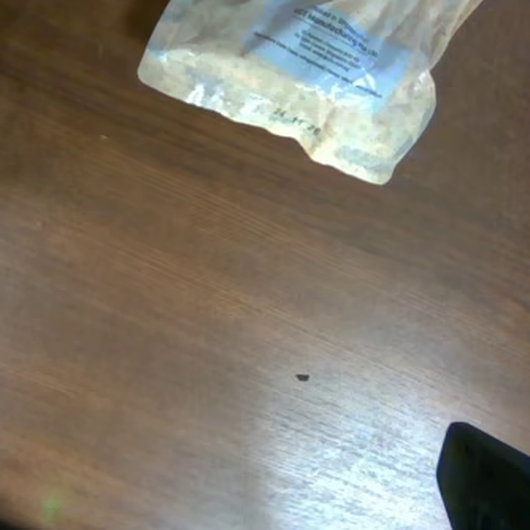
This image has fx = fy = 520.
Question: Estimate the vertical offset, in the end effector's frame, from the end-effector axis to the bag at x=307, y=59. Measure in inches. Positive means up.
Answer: 2.2

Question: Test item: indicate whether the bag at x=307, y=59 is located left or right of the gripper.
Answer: right

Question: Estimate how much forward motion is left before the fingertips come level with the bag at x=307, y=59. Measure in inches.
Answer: 7.3

